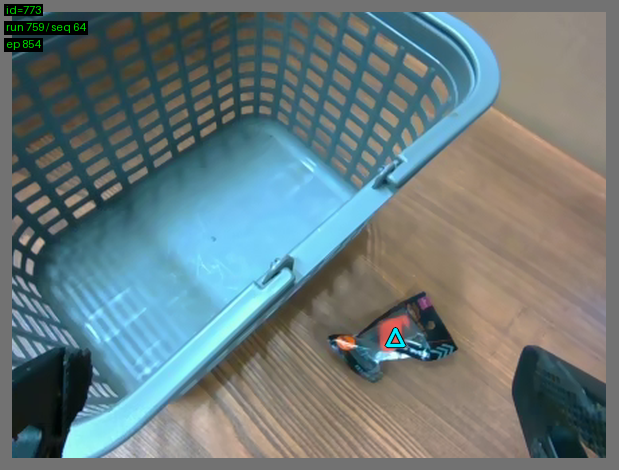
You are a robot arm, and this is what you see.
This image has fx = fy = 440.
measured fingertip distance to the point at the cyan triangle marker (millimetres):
414
